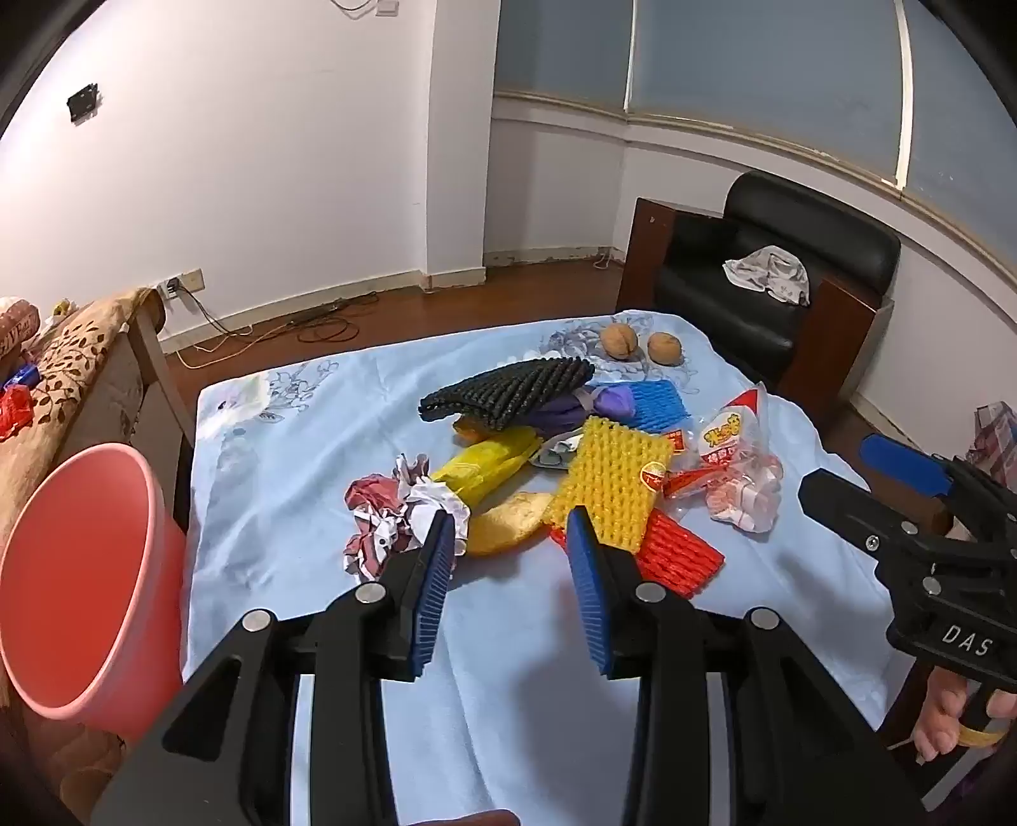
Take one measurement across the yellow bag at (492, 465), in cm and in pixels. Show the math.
Real span ~ 3.0 cm
Opposite edges: (474, 444), (505, 481)
Span in pixels = sqrt((505 - 474)**2 + (481 - 444)**2) = 48 px
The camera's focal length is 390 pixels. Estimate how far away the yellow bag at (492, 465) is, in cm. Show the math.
Depth = focal length * real span / span in pixels = 390 * 3.0 / 48 = 24.4 cm
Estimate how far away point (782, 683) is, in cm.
4.4
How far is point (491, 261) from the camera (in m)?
1.964
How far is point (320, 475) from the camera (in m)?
0.238
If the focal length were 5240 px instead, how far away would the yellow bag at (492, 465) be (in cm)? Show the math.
Depth = focal length * real span / span in pixels = 5240 * 3.0 / 48 = 327.5 cm
